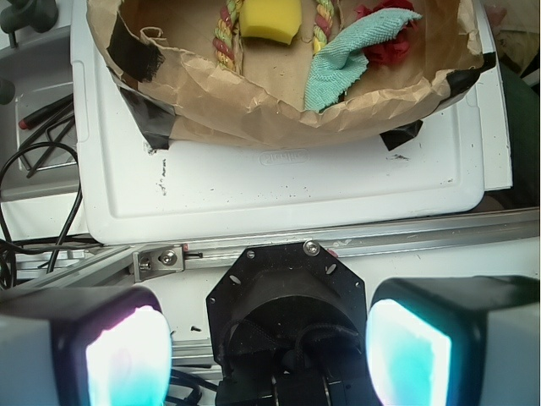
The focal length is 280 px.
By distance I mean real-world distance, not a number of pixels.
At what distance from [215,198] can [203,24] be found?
0.592 ft

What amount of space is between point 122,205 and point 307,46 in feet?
0.830

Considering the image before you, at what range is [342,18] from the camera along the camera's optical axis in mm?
270

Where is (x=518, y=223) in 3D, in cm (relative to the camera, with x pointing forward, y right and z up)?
(27.2, 27.9, -1.8)

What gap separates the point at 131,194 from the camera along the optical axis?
0.941 feet

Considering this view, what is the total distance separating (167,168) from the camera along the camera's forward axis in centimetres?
28.7

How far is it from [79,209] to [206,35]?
0.746 feet

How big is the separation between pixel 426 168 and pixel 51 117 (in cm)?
43.4

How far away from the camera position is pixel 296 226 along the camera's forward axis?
0.283 meters

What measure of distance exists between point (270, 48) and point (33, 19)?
29.5 centimetres

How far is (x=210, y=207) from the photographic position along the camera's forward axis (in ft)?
0.939

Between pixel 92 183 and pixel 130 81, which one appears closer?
pixel 130 81

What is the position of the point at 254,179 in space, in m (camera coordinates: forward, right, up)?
(0.285, -0.002, 0.028)

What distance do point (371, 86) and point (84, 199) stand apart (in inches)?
12.64

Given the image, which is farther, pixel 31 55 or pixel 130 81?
pixel 31 55

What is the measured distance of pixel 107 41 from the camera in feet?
0.525

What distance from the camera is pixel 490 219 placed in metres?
0.273

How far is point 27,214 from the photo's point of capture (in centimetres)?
29.9

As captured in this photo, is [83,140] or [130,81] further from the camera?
[83,140]

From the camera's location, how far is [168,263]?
278 mm

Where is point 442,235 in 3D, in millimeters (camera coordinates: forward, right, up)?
(275, 189, -29)
